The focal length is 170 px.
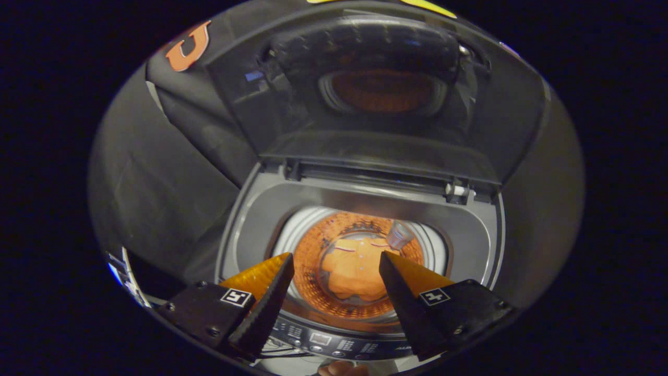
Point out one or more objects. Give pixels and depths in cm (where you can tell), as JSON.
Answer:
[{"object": "control panel", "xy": [334, 342]}, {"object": "clothes", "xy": [355, 269]}, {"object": "drum", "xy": [308, 250]}, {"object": "lid", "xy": [376, 94], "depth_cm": 13.2}, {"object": "washing machine", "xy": [261, 209], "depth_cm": 23.1}, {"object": "small pale fitting", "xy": [400, 234]}]

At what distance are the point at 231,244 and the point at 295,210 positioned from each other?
4.85 inches

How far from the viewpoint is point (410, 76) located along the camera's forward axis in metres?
0.103

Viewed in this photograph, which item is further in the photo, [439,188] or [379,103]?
[439,188]

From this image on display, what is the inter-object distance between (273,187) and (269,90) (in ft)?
0.486

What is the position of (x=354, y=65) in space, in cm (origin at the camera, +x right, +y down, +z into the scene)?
(1.4, -12.4, 10.4)

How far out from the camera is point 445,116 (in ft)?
0.421

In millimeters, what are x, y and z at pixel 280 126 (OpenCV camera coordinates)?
(-74, -92, 191)

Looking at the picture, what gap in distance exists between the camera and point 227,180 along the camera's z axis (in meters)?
0.823

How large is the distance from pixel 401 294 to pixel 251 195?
23.2cm

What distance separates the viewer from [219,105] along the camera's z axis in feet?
1.465

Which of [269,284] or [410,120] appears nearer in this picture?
[269,284]

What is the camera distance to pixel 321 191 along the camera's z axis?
21.6 cm

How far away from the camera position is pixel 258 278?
9.2 centimetres

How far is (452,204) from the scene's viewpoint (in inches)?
6.14

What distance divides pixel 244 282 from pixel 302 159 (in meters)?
0.180

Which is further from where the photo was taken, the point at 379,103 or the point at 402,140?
the point at 402,140

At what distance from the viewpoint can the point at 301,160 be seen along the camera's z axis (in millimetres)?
217
